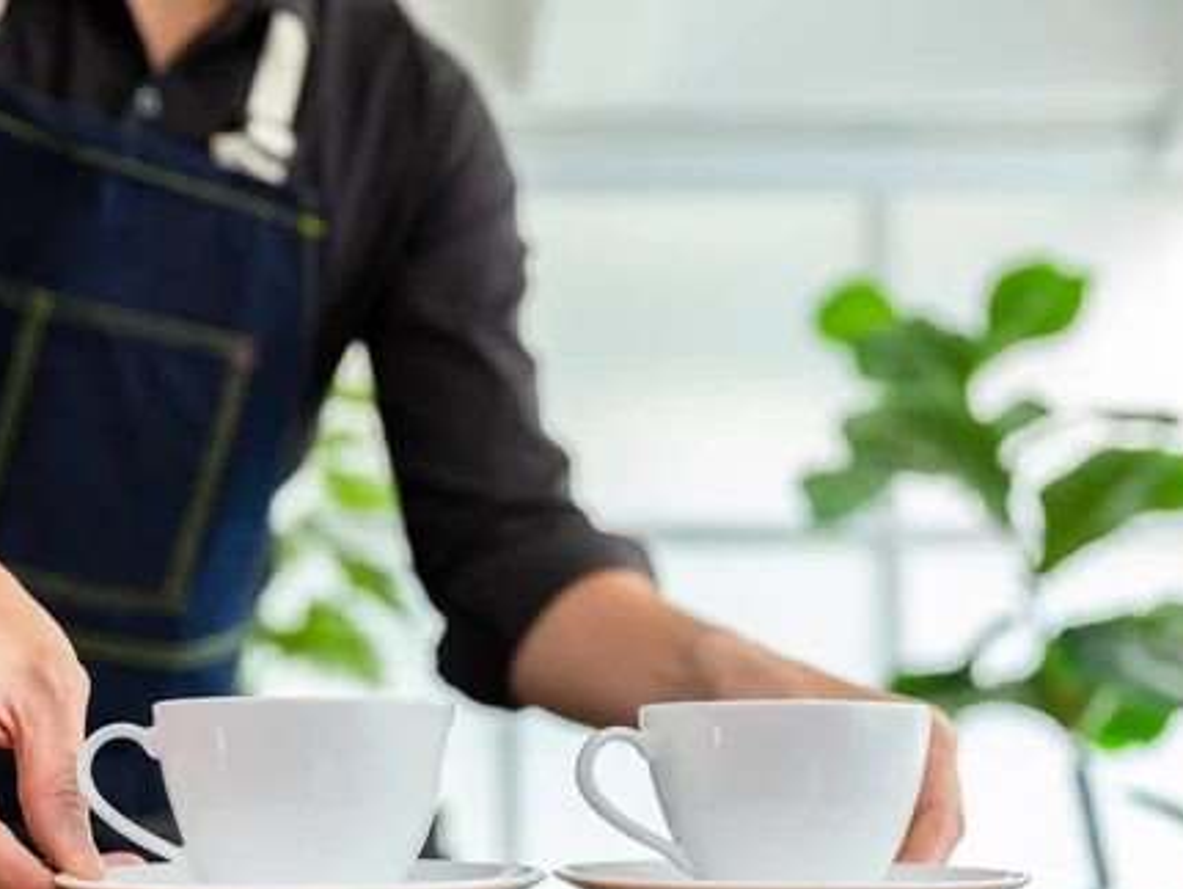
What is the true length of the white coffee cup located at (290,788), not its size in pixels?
At its longest, the white coffee cup located at (290,788) measures roughly 113 mm.

